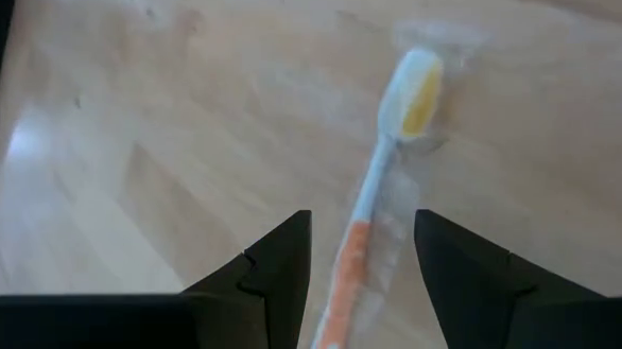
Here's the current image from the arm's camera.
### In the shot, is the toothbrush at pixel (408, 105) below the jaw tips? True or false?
False

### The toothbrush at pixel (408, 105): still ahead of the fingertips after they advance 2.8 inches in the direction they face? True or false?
False

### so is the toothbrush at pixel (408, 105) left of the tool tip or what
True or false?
False

